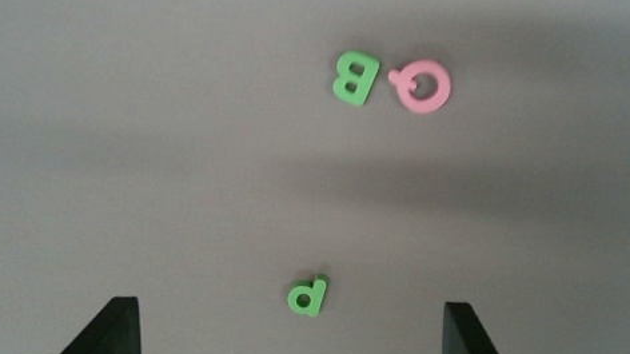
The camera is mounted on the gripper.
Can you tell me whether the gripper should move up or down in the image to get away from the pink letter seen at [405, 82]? down
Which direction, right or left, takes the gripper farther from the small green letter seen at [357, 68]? left
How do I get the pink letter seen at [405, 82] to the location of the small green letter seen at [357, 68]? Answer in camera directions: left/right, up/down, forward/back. left: 2.9 centimetres, up: 0.9 centimetres, forward: 0.7 centimetres
